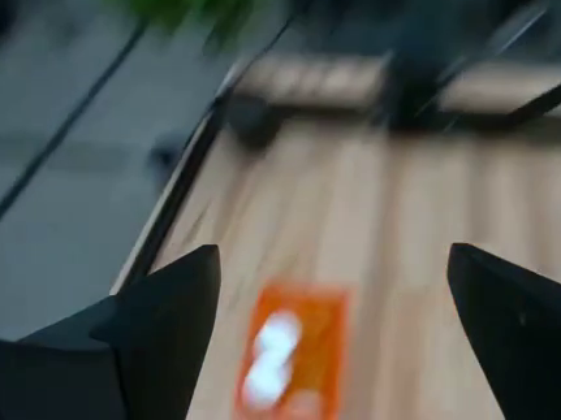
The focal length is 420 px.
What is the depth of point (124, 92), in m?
2.23
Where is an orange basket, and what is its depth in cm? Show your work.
Position in the image: (310, 401)
Edge pixels: (245, 349), (342, 359)
Span in pixels = sqrt((342 - 245)^2 + (359 - 349)^2) = 98 px
Actual span ≈ 12.3 cm
Depth = focal length * actual span / span in pixels = 420 * 12.3 / 98 = 52.7 cm
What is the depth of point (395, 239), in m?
0.60
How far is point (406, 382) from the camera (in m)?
0.49
